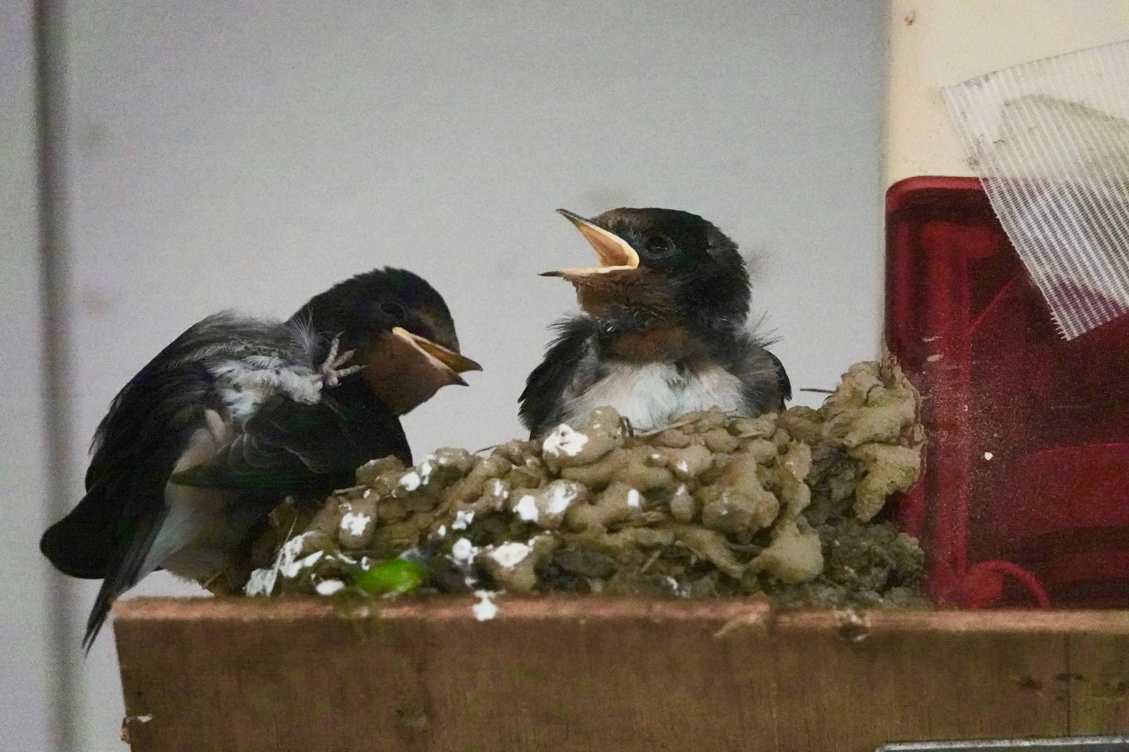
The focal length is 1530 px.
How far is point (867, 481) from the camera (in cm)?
26.3
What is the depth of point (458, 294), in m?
0.325
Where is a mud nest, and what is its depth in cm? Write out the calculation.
Location: (630, 513)
Edges: (213, 587), (912, 479)
Size in pixels = √((912 - 213)² + (587 - 479)²) = 707 px
Actual size ≈ 11.8 cm
Depth = focal length × actual size / size in pixels = 1530 × 11.8 / 707 = 25.5 cm
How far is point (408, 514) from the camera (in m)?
0.261
